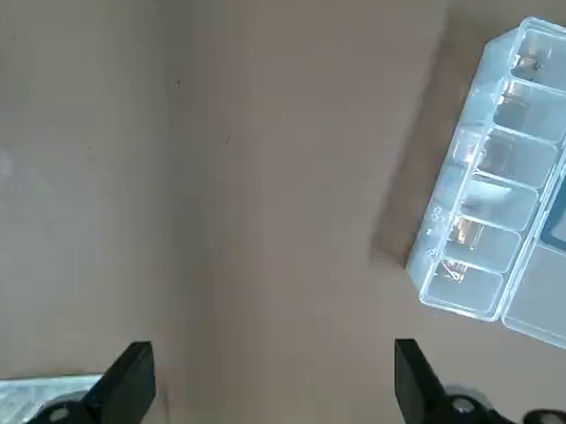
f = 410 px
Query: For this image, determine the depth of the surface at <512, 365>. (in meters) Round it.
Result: Roughly 0.63 m.
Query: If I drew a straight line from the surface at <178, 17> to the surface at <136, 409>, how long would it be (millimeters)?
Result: Estimated: 521 mm.
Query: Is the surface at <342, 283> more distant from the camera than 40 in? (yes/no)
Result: no
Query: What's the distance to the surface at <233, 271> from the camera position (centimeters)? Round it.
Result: Close to 61 cm.
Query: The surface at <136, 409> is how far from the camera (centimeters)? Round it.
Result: 13 cm or so.
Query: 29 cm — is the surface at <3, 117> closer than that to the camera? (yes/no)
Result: no
